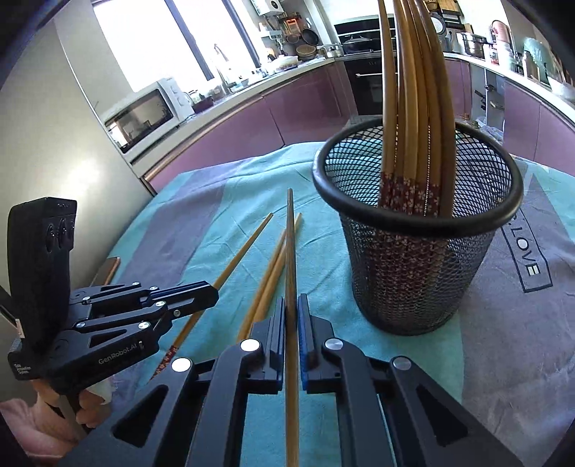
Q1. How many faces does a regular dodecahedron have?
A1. Twelve

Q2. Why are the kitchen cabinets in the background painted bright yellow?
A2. The cabinets are actually purple, not bright yellow.

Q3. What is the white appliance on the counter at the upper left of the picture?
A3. A microwave

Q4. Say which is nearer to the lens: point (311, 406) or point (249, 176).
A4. Point (311, 406)

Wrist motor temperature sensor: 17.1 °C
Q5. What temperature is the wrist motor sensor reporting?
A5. 17.1 °C

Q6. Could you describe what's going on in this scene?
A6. A black gripper is held over a table covered with a striped cloth, where several thin wooden sticks and a dark mesh container holding more sticks can be seen. Behind the table is a kitchen with purple cabinets, a pale countertop and various items along it.

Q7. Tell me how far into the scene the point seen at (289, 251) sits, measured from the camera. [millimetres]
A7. 148 mm

